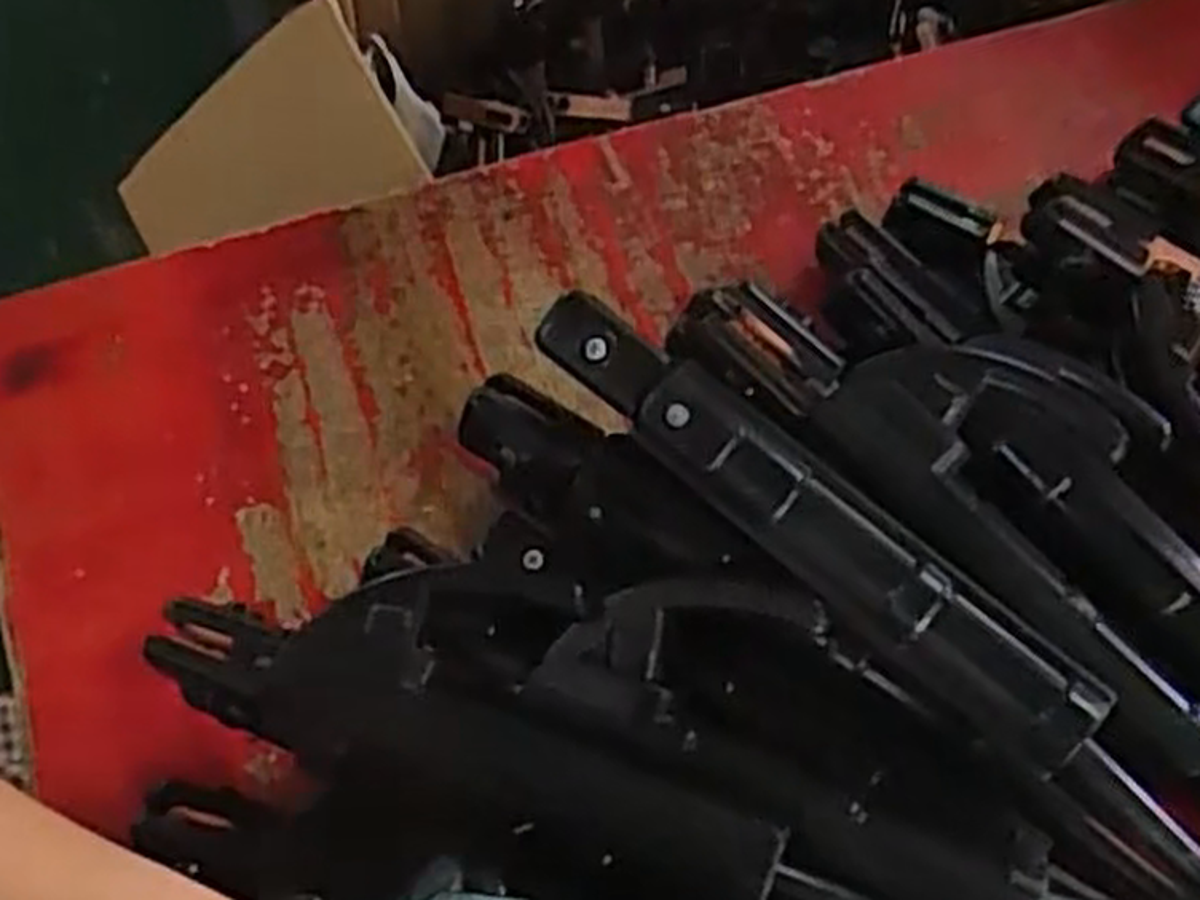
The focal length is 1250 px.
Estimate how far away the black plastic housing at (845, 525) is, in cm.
36.6
